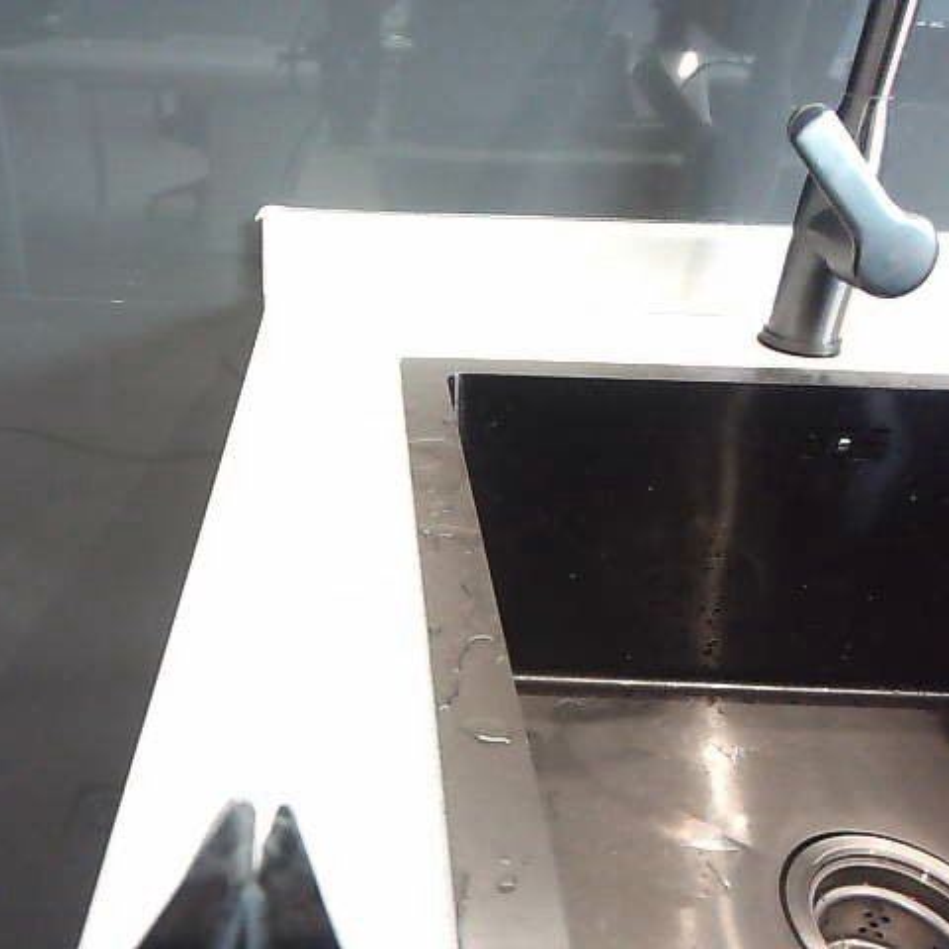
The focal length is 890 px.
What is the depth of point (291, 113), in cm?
56.4
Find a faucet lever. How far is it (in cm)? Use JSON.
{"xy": [866, 188], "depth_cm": 44.7}
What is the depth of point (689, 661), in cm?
56.5
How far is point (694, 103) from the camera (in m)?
0.57
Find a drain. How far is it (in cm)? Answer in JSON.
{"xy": [886, 900], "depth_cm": 44.8}
